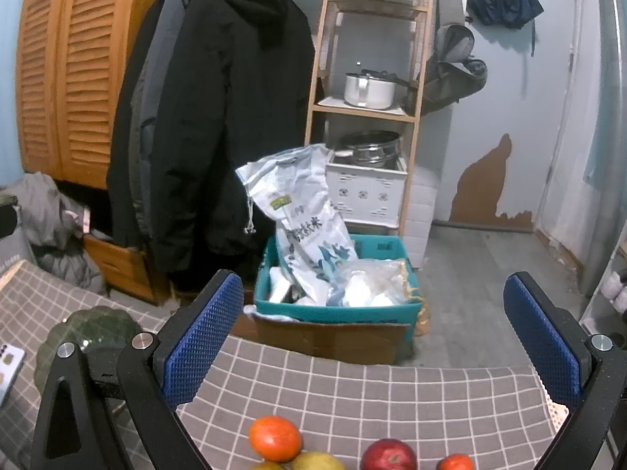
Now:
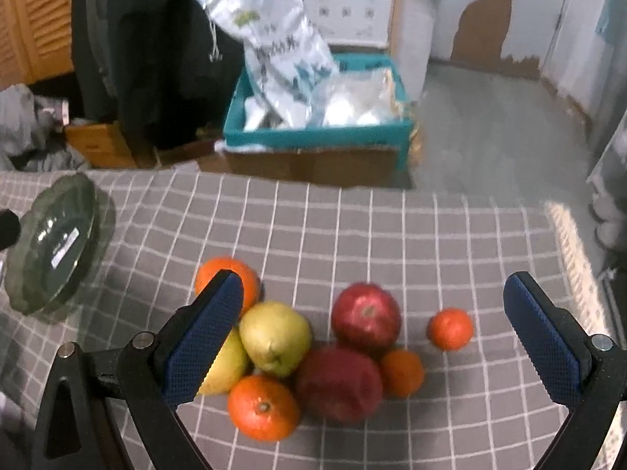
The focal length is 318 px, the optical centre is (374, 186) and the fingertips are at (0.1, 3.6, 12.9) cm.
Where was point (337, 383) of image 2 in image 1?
out of view
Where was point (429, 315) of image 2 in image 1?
[438, 459]
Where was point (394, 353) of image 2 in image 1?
out of view
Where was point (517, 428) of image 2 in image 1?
out of view
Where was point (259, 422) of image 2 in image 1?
out of view
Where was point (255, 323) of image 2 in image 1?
[308, 467]
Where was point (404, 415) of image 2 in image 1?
out of view
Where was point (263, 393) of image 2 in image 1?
out of view
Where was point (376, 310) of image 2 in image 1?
[400, 458]
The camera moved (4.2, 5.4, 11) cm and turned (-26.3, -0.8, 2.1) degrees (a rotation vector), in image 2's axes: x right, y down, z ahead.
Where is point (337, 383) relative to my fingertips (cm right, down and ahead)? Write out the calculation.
Match in image 1: out of view, so can't triangulate
Depth by eye ≈ 21.2 cm
Right of the camera ≈ -2.9 cm
Down from the camera ≈ 15.4 cm
Offset = (right, down, depth) − fingertips = (-2.9, 15.4, 21.2) − (0.1, 3.6, 12.9) = (-3.0, 11.8, 8.3) cm
Would closing now pinch that exact spot? no
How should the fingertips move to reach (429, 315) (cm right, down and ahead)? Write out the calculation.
Match in image 1: (438, 459)
Lens distortion: too large to triangulate
Depth by eye ≈ 32.1 cm
Right of the camera ≈ 6.0 cm
Down from the camera ≈ 14.0 cm
Offset = (right, down, depth) − fingertips = (6.0, 14.0, 32.1) − (0.1, 3.6, 12.9) = (5.9, 10.4, 19.2) cm
Would closing now pinch that exact spot? no
